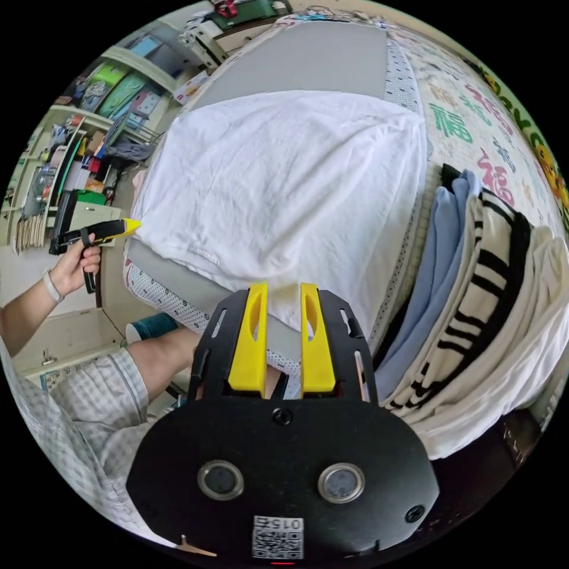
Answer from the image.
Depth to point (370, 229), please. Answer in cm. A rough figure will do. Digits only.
16
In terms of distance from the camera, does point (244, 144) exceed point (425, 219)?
yes
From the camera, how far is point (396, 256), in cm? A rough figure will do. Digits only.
16
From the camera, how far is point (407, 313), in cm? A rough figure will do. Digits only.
16
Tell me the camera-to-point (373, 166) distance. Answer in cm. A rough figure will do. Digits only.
15
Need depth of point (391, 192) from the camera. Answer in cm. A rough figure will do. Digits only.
15
